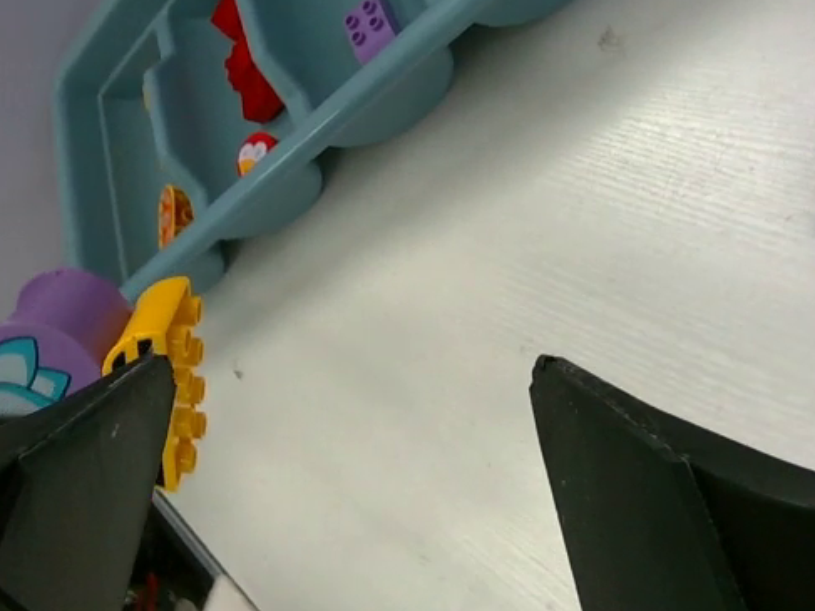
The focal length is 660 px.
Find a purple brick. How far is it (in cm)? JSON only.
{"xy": [372, 27], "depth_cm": 44.7}
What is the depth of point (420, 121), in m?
0.45
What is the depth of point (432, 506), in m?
0.39
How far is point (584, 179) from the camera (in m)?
0.36
